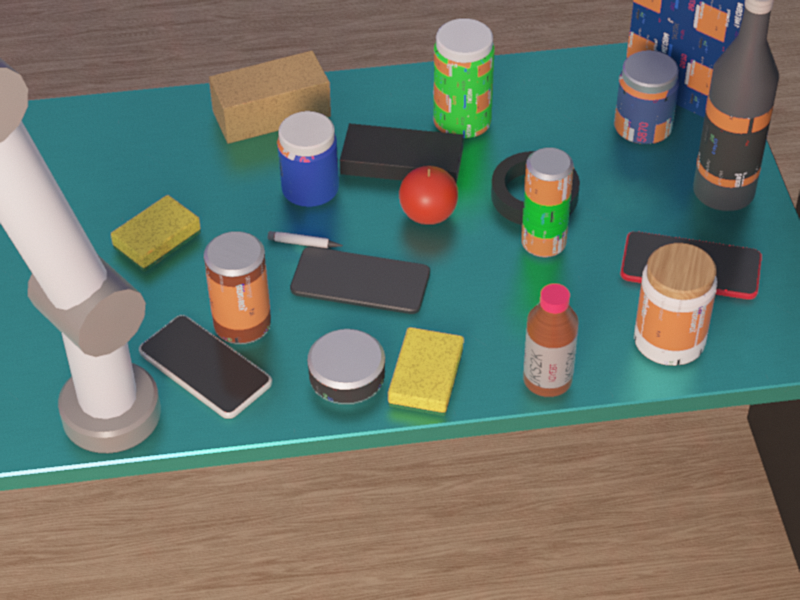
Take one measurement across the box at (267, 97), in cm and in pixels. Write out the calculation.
True span ≈ 15.0 cm
Endpoints: (213, 111), (328, 82)
Apparent span = √((328 − 213)² + (111 − 82)²) = 119 px
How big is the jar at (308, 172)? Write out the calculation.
True span ≈ 11.3 cm
Endpoints: (305, 112), (310, 205)
Apparent span = √((310 − 305)² + (205 − 112)²) = 93 px
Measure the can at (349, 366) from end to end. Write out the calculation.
True span ≈ 8.3 cm
Endpoints: (308, 366), (384, 366)
Apparent span = 384 − 308 = 76 px
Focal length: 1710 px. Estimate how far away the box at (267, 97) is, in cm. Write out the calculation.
Depth = focal length × true span ÷ apparent span = 1710 × 15.0 ÷ 119 = 215.5 cm
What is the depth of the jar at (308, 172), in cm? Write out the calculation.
Depth = focal length × true span ÷ apparent span = 1710 × 11.3 ÷ 93 = 207.8 cm
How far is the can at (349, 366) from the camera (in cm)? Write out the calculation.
Depth = focal length × true span ÷ apparent span = 1710 × 8.3 ÷ 76 = 186.8 cm
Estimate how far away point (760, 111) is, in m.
1.96
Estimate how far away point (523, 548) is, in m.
2.81
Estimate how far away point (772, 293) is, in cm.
198.7
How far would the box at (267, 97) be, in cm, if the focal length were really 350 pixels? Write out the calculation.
Depth = focal length × true span ÷ apparent span = 350 × 15.0 ÷ 119 = 44.1 cm
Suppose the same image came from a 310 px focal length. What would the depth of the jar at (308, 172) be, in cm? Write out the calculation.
Depth = focal length × true span ÷ apparent span = 310 × 11.3 ÷ 93 = 37.7 cm
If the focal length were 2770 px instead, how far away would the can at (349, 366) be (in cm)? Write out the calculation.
Depth = focal length × true span ÷ apparent span = 2770 × 8.3 ÷ 76 = 302.5 cm
